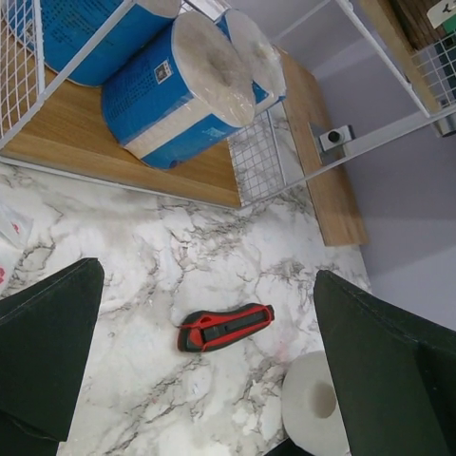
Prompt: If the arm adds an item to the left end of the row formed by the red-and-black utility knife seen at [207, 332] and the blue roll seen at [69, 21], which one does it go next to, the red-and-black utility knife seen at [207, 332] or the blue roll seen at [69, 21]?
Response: The blue roll

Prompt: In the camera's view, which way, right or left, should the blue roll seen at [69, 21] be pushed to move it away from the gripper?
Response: Left

